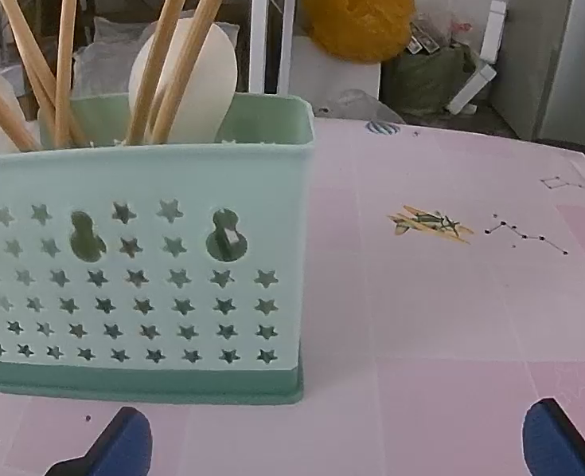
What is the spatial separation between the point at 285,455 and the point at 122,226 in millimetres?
133

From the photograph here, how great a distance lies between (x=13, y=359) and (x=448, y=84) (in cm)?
197.4

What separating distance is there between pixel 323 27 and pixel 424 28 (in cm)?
50.2

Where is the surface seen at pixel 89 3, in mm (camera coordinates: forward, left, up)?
(1935, 945, 1085)

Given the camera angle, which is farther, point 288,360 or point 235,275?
point 288,360

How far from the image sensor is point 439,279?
34.2cm

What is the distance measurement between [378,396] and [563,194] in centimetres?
34.8

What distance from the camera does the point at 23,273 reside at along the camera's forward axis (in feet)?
0.66

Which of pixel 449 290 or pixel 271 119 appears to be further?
pixel 449 290

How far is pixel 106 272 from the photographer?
0.20m

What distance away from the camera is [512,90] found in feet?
6.13

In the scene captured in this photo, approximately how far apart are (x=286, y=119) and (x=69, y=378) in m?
0.18

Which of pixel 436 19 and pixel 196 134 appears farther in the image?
pixel 436 19

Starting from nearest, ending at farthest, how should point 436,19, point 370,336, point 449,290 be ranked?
point 370,336 → point 449,290 → point 436,19

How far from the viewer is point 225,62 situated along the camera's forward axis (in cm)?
19.7

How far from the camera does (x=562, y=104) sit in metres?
1.58

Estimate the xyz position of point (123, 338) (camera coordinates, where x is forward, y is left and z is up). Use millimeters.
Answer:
(223, 82, -47)

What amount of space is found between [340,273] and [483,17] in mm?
2062

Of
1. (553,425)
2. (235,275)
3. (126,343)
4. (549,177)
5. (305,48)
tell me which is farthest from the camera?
(305,48)

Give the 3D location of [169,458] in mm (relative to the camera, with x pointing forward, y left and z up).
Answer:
(219, 62, -107)

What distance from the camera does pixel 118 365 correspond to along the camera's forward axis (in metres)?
0.23

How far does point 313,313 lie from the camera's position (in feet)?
1.01

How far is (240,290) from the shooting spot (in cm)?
20.9
